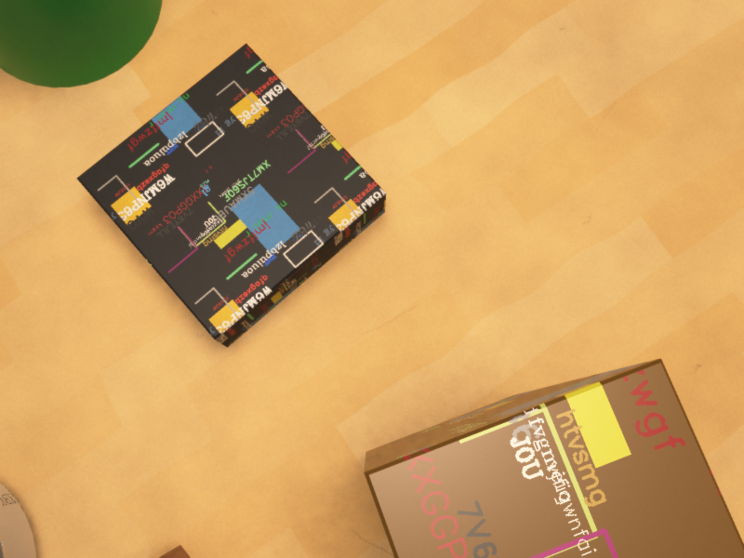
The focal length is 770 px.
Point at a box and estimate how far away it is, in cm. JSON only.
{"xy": [234, 194], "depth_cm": 29.8}
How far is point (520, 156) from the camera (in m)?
0.331
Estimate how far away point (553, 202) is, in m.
0.328
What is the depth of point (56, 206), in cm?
32.6
